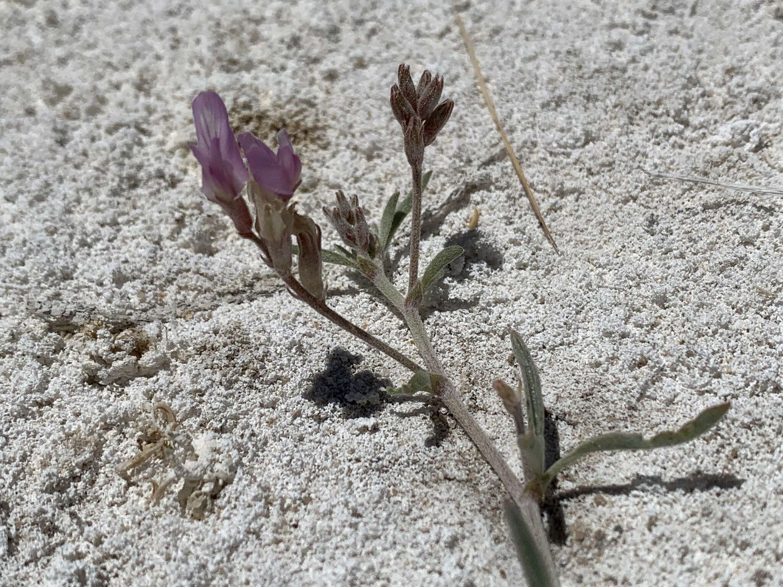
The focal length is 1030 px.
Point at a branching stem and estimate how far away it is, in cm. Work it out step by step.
Pixel: (339, 318)
Endpoints: (245, 237), (414, 372)
Apparent span = sqrt((414 - 245)**2 + (372 - 237)**2) = 216 px
Physical span ~ 2.2 cm
Depth = focal length * physical span / apparent span = 1030 * 2.2 / 216 = 10.5 cm
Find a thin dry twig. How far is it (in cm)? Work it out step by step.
Pixel: (502, 132)
Endpoints: (455, 17), (558, 251)
Apparent span = sqrt((558 - 455)**2 + (251 - 17)**2) = 256 px
Physical span ~ 3.3 cm
Depth = focal length * physical span / apparent span = 1030 * 3.3 / 256 = 13.3 cm
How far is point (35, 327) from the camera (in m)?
0.117
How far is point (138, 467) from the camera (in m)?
0.106
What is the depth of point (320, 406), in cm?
11.0
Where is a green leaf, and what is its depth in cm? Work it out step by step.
Pixel: (640, 441)
Endpoints: (544, 474), (730, 404)
Apparent span = sqrt((730 - 544)**2 + (474 - 404)**2) = 199 px
Physical span ~ 1.8 cm
Depth = focal length * physical span / apparent span = 1030 * 1.8 / 199 = 9.3 cm
